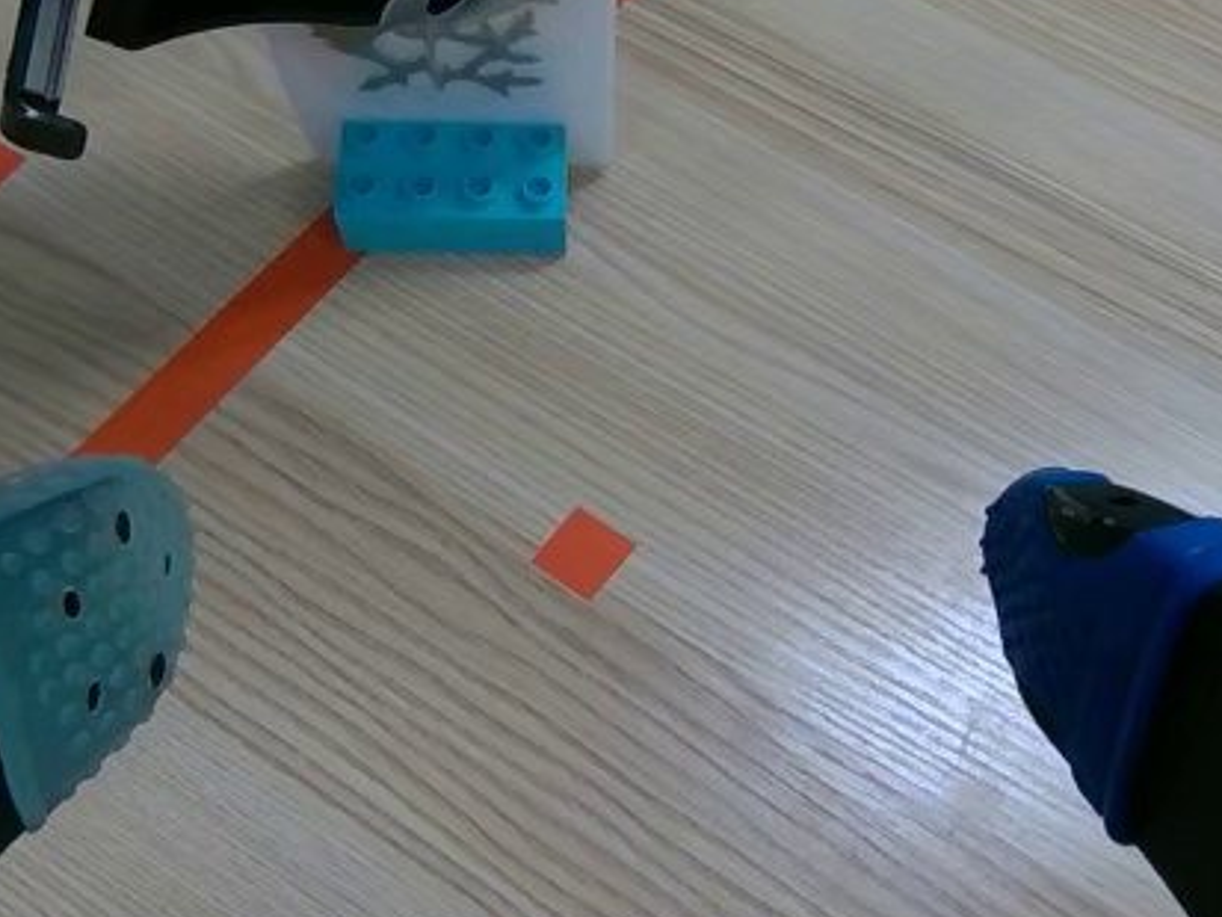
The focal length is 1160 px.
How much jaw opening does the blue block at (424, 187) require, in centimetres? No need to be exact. To grasp the blue block at (424, 187), the gripper must open about 4 centimeters.
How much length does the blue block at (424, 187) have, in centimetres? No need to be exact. Measured along its longest side, the blue block at (424, 187) is about 6 centimeters.
